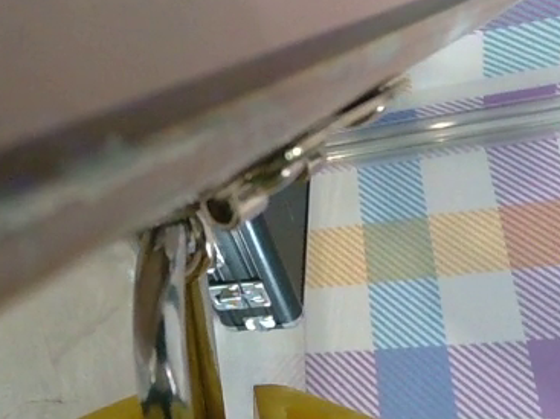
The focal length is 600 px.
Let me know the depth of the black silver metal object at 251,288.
around 40.9cm
